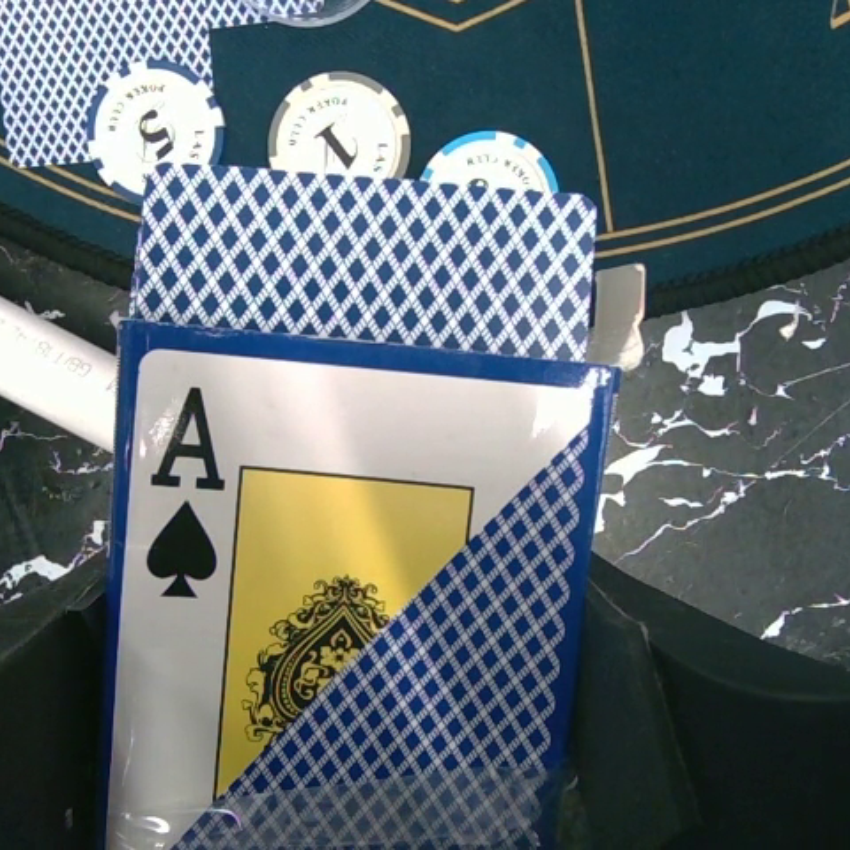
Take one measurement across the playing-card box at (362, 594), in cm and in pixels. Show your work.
Physical size ≈ 6.1 cm
Opposite edges: (113, 583), (580, 605)
Size in the image = √((580 − 113)² + (605 − 583)²) = 468 px
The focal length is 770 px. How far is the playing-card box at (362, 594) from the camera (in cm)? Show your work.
Depth = focal length × physical size / size in the image = 770 × 6.1 / 468 = 10.0 cm
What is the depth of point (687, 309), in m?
0.22
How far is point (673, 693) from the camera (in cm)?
7.4
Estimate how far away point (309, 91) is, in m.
0.21
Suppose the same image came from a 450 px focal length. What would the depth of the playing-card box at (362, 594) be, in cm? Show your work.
Depth = focal length × physical size / size in the image = 450 × 6.1 / 468 = 5.9 cm
